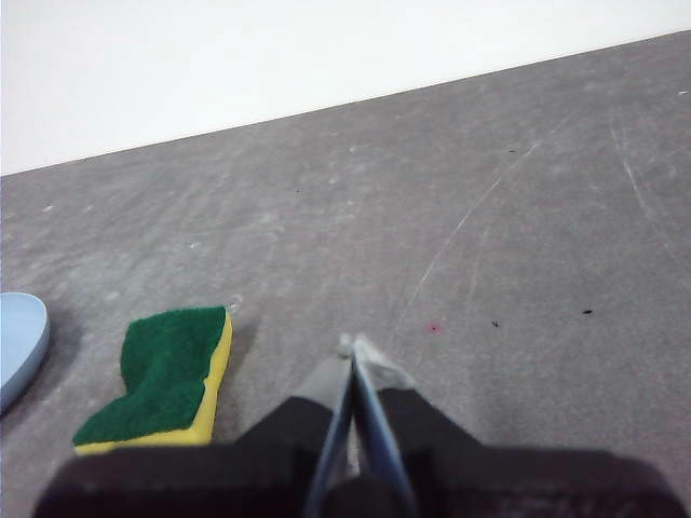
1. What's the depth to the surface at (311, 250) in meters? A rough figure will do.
0.41
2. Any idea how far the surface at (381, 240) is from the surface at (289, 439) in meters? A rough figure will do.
0.33
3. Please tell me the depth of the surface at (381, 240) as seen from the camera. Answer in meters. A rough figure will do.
0.40
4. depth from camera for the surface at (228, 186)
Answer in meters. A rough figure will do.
0.58
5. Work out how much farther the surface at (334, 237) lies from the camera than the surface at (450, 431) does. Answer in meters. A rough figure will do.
0.34
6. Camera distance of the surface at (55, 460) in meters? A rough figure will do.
0.29
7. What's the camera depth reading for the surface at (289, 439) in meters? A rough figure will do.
0.08
